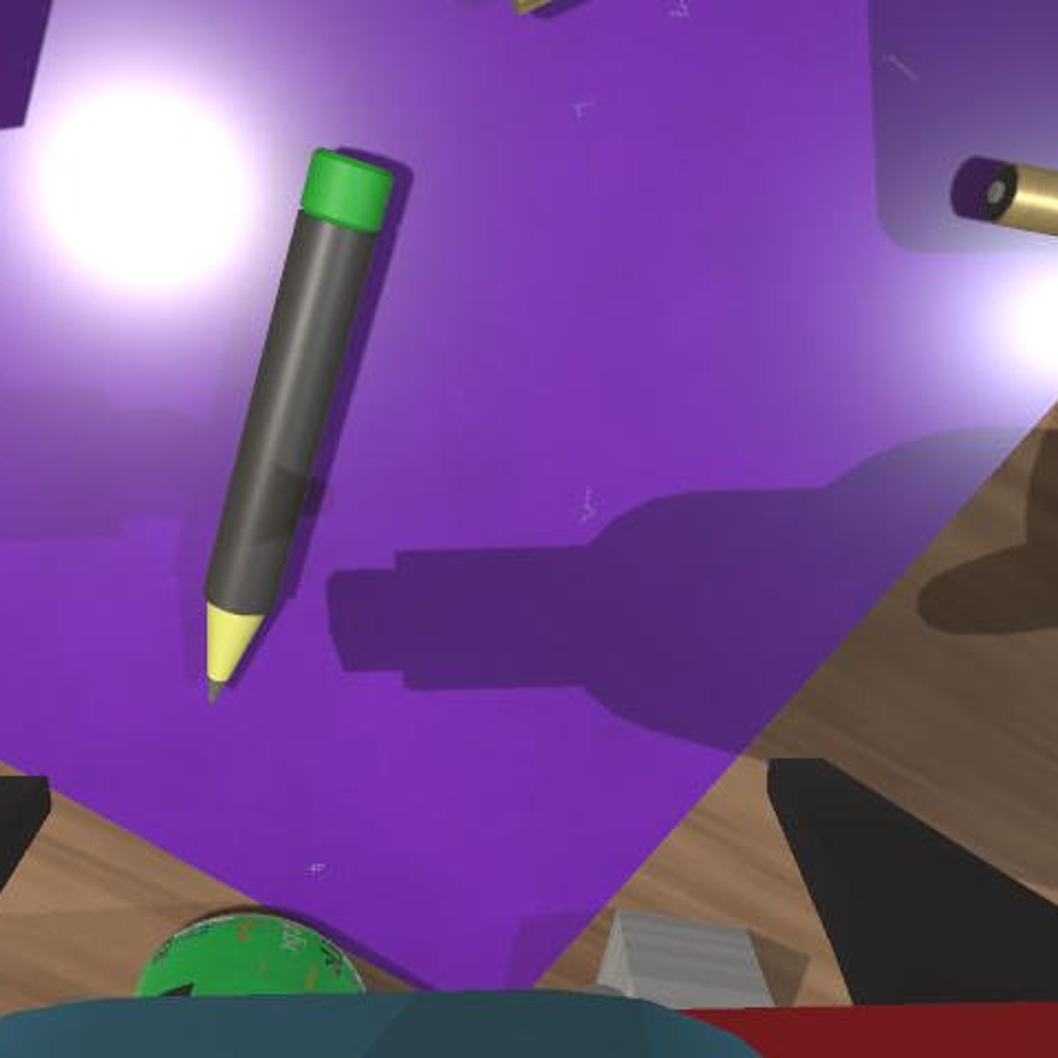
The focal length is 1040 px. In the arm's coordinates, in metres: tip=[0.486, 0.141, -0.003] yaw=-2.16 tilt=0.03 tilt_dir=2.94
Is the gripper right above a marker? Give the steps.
Marker: at (292, 400)
Going straight down, the gripper lands at: (431, 542)
Error right in the image ≈ -0.023 m
Error up in the image ≈ 0.033 m
Image right, in the arm's axes = (cos(yaw), sin(yaw)) = (cos(-2.16), sin(-2.16)) = (-0.556, -0.831)
Image up, in the arm's axes = (-sin(yaw), cos(yaw)) = (0.831, -0.556)
Move = error right · image right + error up · image up = -0.023 · (-0.556, -0.831) + 0.033 · (0.831, -0.556) = (0.040, 0.001) m
Goal = tip + move = (0.486, 0.141) + (0.040, 0.001) = (0.526, 0.142) m
Distance to move = √(0.040² + 0.001²) = 0.040 m
Lined up (within 0.02 m)? 0.040 ≥ 0.02, so no
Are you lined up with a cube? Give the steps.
Cube: at (682, 964)
Going straight down, the gripper lands at: (431, 542)
Error right in the image ≈ 0.050 m
Error up in the image ≈ -0.093 m
Image right, in the arm's axes = (cos(yaw), sin(yaw)) = (cos(-2.16), sin(-2.16)) = (-0.556, -0.831)
Image up, in the arm's axes = (-sin(yaw), cos(yaw)) = (0.831, -0.556)
Move = error right · image right + error up · image up = 0.050 · (-0.556, -0.831) + (-0.093) · (0.831, -0.556) = (-0.105, 0.010) m
Goal = tip + move = (0.486, 0.141) + (-0.105, 0.010) = (0.381, 0.151) m
Distance to move = √((-0.105)² + 0.010²) = 0.105 m
Lined up (within 0.02 m)? 0.105 ≥ 0.02, so no
